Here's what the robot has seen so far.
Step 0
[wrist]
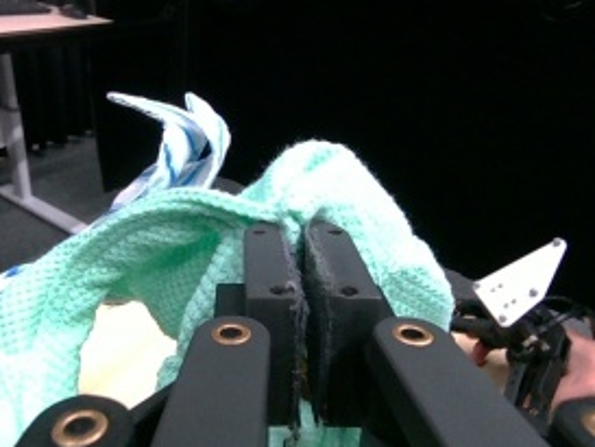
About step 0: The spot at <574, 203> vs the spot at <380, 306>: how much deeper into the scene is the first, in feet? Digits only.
3.6
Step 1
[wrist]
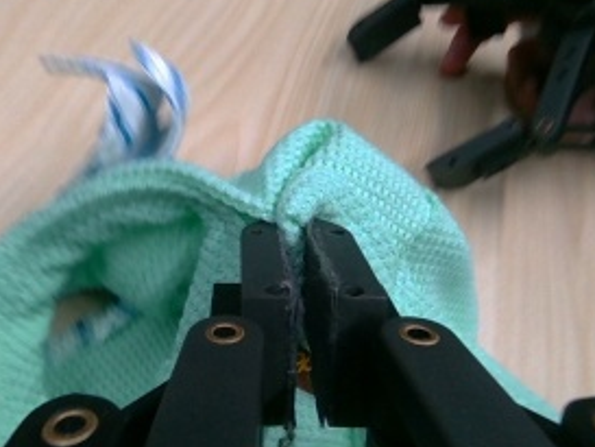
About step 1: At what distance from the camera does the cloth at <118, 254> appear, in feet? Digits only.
0.4
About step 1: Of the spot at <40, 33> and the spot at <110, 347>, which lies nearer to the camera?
spot at <110, 347>
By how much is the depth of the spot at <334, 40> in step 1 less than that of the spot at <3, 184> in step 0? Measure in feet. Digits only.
5.3
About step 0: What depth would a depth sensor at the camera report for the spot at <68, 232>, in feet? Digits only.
5.5
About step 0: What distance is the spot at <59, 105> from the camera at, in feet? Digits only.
7.3
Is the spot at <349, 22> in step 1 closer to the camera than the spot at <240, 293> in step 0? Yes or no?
no
